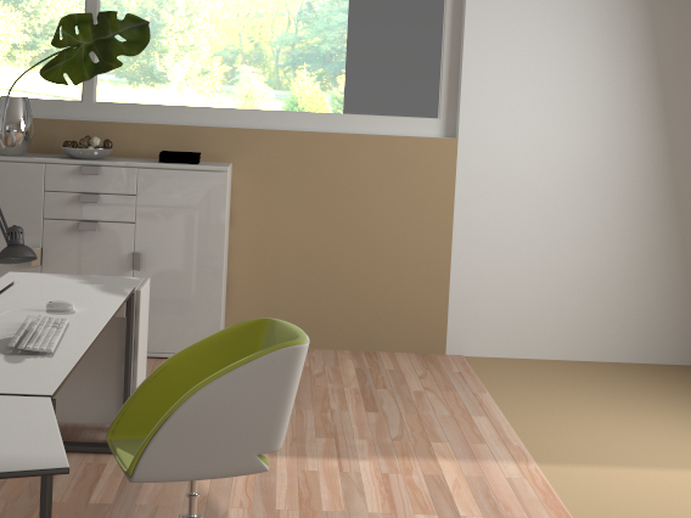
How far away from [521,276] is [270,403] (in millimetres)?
3581

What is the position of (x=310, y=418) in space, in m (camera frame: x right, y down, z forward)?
(-0.16, 0.75, 5.15)

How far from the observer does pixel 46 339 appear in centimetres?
342

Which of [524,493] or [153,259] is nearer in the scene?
[524,493]

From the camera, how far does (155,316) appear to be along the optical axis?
19.8 ft

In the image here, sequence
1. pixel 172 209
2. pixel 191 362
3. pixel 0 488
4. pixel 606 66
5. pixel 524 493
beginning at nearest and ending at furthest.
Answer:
pixel 191 362
pixel 0 488
pixel 524 493
pixel 172 209
pixel 606 66

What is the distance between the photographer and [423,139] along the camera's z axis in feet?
20.8

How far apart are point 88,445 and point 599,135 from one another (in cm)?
352

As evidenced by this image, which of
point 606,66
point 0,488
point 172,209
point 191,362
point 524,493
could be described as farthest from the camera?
point 606,66

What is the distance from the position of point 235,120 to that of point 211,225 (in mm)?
746

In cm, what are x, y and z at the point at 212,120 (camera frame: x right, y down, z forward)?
(-80, -83, 634)

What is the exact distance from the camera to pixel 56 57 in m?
6.00

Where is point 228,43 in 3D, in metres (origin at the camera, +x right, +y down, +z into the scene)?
(-0.70, -1.29, 6.30)

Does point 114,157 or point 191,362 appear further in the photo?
point 114,157

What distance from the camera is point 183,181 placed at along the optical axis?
5928 millimetres

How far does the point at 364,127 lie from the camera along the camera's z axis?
640cm

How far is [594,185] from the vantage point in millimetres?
6443

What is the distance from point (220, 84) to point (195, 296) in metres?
1.29

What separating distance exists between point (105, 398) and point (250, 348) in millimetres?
1319

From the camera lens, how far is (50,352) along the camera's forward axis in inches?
130

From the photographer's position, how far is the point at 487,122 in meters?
6.34

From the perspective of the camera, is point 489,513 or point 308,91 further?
point 308,91

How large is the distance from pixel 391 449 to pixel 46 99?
9.98 feet
